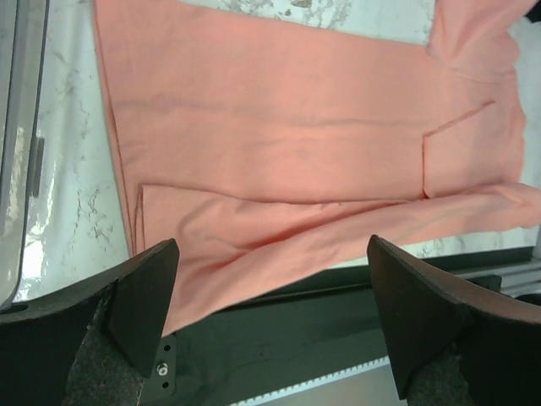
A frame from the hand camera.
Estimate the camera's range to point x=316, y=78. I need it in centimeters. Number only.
36.8
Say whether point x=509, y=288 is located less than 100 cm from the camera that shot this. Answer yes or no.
Yes.
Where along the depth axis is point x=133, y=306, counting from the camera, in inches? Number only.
4.0
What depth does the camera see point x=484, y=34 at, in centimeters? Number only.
49.6
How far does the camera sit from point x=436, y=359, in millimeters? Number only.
86
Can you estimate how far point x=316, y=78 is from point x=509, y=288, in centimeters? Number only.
60.8
